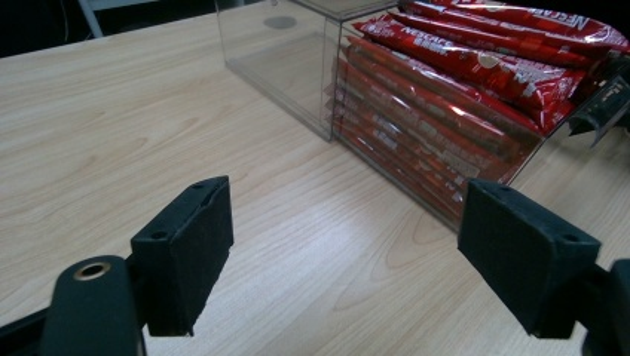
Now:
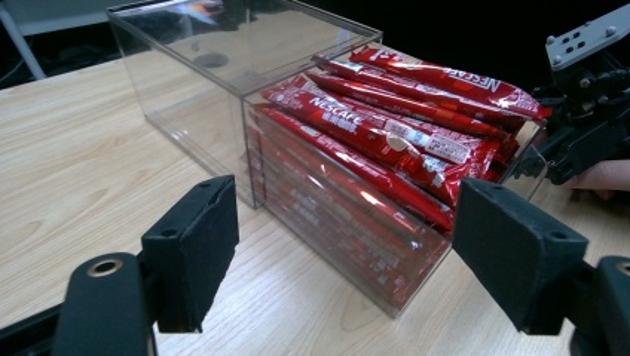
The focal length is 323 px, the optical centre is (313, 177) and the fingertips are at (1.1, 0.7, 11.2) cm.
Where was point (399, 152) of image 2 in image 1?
[490, 69]
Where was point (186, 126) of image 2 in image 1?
[264, 72]
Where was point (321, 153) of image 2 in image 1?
[412, 73]
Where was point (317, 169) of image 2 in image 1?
[405, 90]
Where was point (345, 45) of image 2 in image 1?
out of view
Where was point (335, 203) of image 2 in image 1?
[420, 121]
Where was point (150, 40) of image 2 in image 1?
out of view
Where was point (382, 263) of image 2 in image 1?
[460, 178]
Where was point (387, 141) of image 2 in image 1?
[478, 60]
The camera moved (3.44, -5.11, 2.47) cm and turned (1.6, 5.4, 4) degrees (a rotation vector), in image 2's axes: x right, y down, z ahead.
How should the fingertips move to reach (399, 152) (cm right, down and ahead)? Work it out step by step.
In image 1: (490, 69)
Lens distortion: small
Corrected for the turn = (490, 69) rotated by (-1.6, -5.4, -4) degrees = (444, 73)
Parallax in y = 73 - 152 = -79 px
Pixels from centre = 73 - 177 = -104 px
Depth = (focal length * move down - pixels from centre * move ahead) / parallax = (323 * (-5.11) - (-104) * 2.47) / (-79) = (-1650.53 - (-256.88)) / (-79) = -1393.65 / (-79) = 17.6 cm
Right of the camera = (x - centre x) * depth / focal length = (399 - 313) * 17.6 / 323 = 4.7 cm
Down from the camera = (y - centre y) * depth / focal length = (152 - 177) * 17.6 / 323 = -1.4 cm
From the fingertips = (right, down, depth) - fingertips = (4.7, -1.4, 17.6) - (1.1, 0.7, 11.2) = (3.6, -2.1, 6.4) cm
Between the fingers? no
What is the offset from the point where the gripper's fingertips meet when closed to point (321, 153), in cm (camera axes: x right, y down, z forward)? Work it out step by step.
In image 1: (412, 73)
Lens distortion: small
Corrected for the turn = (412, 73) rotated by (-1.6, -5.4, -4) degrees = (372, 80)
Parallax in y = 80 - 153 = -73 px
Pixels from centre = 80 - 177 = -97 px
Depth = (focal length * move down - pixels from centre * move ahead) / parallax = (323 * (-5.11) - (-97) * 2.47) / (-73) = (-1650.53 - (-239.59)) / (-73) = -1410.94 / (-73) = 19.3 cm
Right of the camera = (x - centre x) * depth / focal length = (321 - 313) * 19.3 / 323 = 0.5 cm
Down from the camera = (y - centre y) * depth / focal length = (153 - 177) * 19.3 / 323 = -1.4 cm
From the fingertips = (right, down, depth) - fingertips = (0.5, -1.4, 19.3) - (1.1, 0.7, 11.2) = (-0.6, -2.1, 8.1) cm
Between the fingers? no
